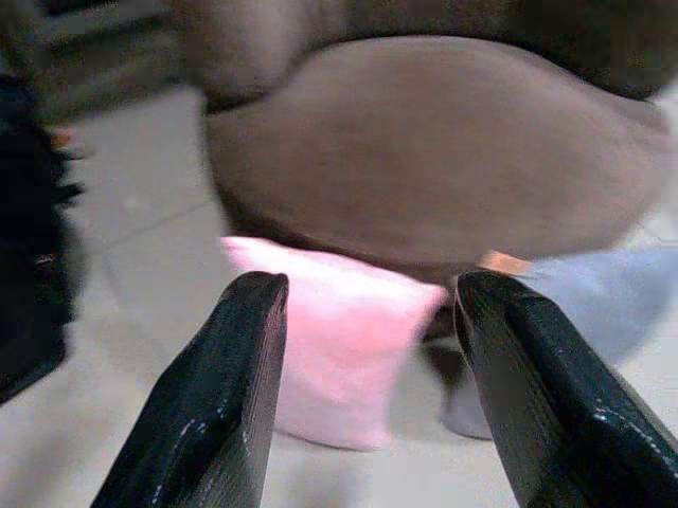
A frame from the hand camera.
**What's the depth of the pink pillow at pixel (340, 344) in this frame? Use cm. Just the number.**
50.1

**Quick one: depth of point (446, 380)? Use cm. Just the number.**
77.5

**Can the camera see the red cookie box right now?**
No

